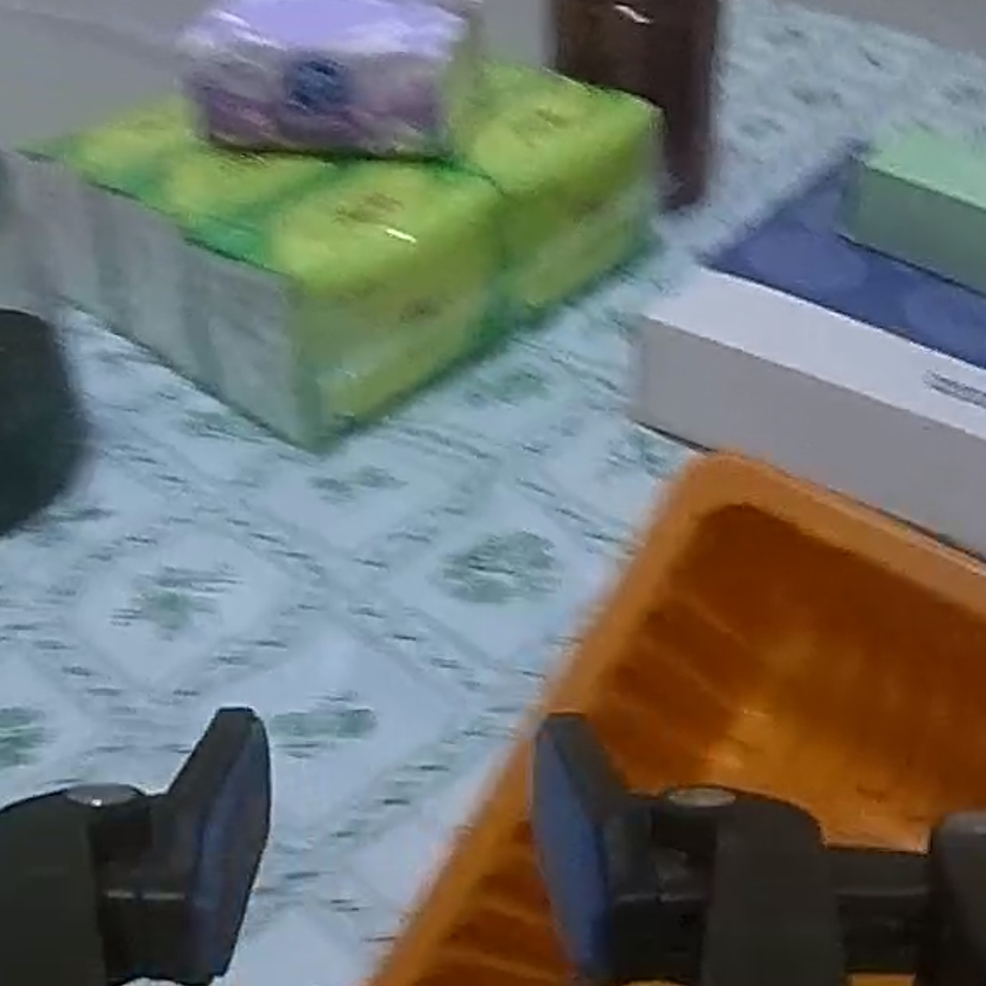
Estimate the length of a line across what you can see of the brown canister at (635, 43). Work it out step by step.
Real size ~ 9.7 cm
Edges: (554, 42), (718, 46)
Apparent size = sqrt((718 - 554)**2 + (46 - 42)**2) = 164 px
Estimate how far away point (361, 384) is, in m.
0.574
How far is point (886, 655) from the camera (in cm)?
32.2
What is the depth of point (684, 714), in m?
0.338
